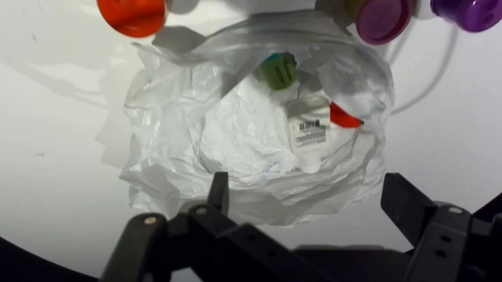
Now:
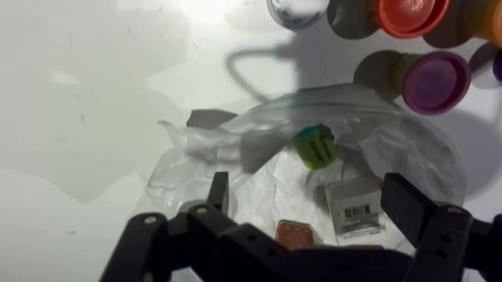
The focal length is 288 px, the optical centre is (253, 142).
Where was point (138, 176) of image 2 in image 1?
[104, 96]
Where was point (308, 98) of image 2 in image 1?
[276, 24]
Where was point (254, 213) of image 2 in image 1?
[219, 128]
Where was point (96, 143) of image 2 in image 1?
[54, 61]
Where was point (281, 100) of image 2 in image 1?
[250, 24]
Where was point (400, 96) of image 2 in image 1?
[353, 25]
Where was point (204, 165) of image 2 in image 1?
[179, 86]
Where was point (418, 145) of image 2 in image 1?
[363, 70]
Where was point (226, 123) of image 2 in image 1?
[199, 48]
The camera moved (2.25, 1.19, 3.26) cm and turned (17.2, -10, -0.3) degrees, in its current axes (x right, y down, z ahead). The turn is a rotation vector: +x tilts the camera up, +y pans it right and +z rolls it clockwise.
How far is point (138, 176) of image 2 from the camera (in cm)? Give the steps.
In image 1: (104, 96)
Lens distortion: small
With the camera's turn undone = (104, 96) rotated by (-17.2, 10, 0.3) degrees = (164, 183)
Disparity in x = 164 - 138 = 26 px
Pixels from centre = 164 - 253 = -89 px
Depth = (focal length · move right - pixels from centre · move ahead) / disparity = (288 · 2.25 - (-89) · 3.26) / 26 = (648 - (-290.14)) / 26 = 938.14 / 26 = 36.1 cm
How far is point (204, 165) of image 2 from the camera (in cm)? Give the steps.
In image 1: (179, 86)
Lens distortion: small
With the camera's turn undone = (179, 86) rotated by (-17.2, 10, 0.3) degrees = (232, 174)
Disparity in x = 232 - 204 = 28 px
Pixels from centre = 232 - 253 = -21 px
Depth = (focal length · move right - pixels from centre · move ahead) / disparity = (288 · 2.25 - (-21) · 3.26) / 28 = (648 - (-68.46)) / 28 = 716.46 / 28 = 25.6 cm
